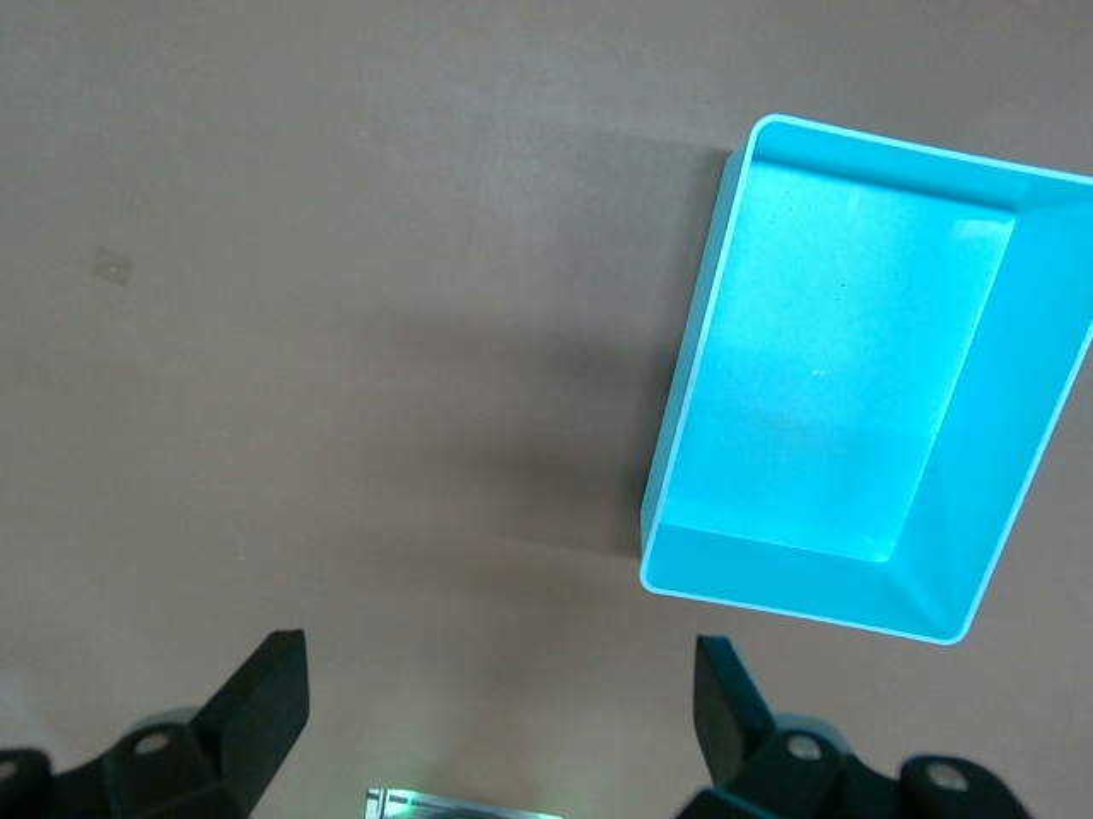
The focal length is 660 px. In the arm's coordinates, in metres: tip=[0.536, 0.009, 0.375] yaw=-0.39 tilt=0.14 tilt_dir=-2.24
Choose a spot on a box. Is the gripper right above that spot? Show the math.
Box: pixel (678, 401)
Where the gripper would land: (550, 371)
Offset right in the picture ≈ 0.090 m
Offset up in the picture ≈ -0.008 m
Picture right, in the arm's axes = (cos(yaw), sin(yaw)) = (cos(-0.39), sin(-0.39)) = (0.925, -0.380)
Picture up, in the arm's axes = (-sin(yaw), cos(yaw)) = (0.380, 0.925)
Move = offset right × picture right + offset up × picture up = 0.090 × (0.925, -0.380) + (-0.008) × (0.380, 0.925) = (0.080, -0.042) m
Goal = tip + move = (0.536, 0.009) + (0.080, -0.042) = (0.616, -0.033) m
Distance to move = √(0.080² + (-0.042)²) = 0.090 m
Lined up (within 0.02 m)? 0.090 ≥ 0.02, so no
